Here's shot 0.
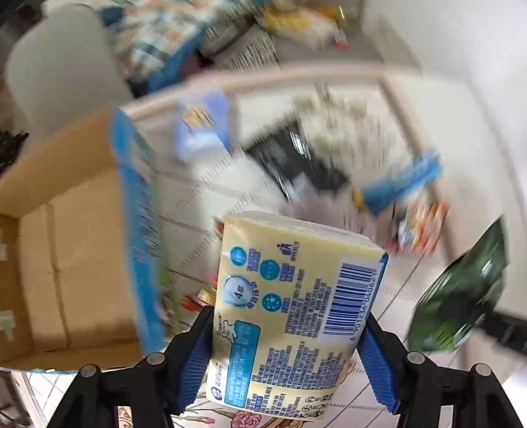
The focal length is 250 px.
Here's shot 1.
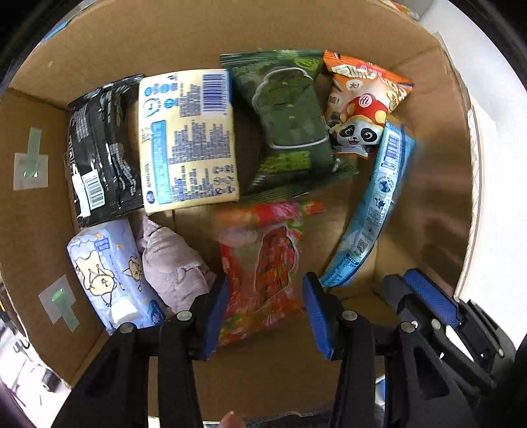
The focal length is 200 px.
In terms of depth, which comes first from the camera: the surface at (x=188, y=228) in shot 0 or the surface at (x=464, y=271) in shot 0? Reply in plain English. It looks like the surface at (x=464, y=271) in shot 0 is nearer.
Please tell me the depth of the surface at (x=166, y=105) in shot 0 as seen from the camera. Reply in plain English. It's about 319 mm away.
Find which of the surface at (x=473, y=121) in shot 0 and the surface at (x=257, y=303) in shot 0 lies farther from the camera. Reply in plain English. The surface at (x=473, y=121) in shot 0, I'd say.
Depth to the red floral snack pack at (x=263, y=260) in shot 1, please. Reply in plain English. 134 mm or so.
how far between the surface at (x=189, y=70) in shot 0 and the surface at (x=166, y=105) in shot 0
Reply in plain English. Around 574 mm, point to point.
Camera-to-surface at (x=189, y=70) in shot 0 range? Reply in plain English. 751 mm or so.
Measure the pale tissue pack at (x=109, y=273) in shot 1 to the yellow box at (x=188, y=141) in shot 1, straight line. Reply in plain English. Just about 115 mm.
